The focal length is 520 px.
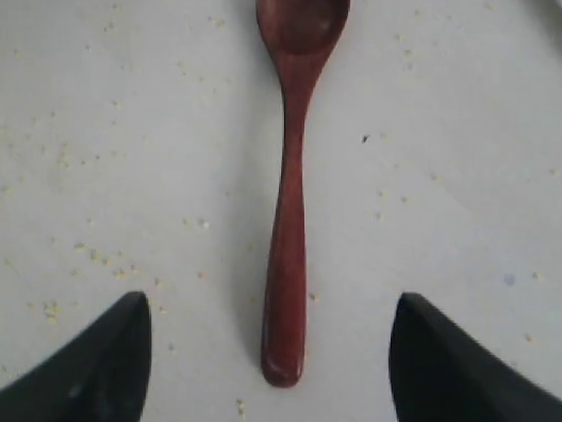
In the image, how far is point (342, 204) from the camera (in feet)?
0.69

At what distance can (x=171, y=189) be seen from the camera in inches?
8.33

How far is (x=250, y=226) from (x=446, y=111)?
0.311 feet

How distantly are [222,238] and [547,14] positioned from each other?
172 millimetres

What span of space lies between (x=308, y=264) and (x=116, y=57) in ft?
0.40

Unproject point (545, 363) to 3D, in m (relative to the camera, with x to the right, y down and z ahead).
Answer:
(0.094, 0.054, 0.192)

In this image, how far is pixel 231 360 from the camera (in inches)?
7.65

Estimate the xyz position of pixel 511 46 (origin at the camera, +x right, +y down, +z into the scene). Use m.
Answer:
(0.099, -0.071, 0.226)

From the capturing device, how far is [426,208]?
0.21 m

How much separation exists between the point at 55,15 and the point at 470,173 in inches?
7.59

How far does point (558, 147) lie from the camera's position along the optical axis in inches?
8.42

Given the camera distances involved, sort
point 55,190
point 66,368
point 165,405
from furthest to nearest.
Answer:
point 55,190 > point 165,405 > point 66,368

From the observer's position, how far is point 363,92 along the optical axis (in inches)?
8.73

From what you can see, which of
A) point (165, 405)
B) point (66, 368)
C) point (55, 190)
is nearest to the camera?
point (66, 368)

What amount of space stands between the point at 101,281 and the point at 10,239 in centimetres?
4.1

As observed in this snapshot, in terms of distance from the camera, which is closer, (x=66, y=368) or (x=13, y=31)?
(x=66, y=368)

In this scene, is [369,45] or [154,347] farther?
[369,45]

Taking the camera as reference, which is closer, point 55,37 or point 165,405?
point 165,405

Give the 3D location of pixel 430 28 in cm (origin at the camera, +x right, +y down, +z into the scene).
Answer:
(6.6, -8.0, 23.0)

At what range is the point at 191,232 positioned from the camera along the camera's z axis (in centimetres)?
20.7

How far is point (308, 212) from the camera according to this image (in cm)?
20.8

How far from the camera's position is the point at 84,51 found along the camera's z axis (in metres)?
0.23

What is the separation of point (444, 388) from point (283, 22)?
16.9cm
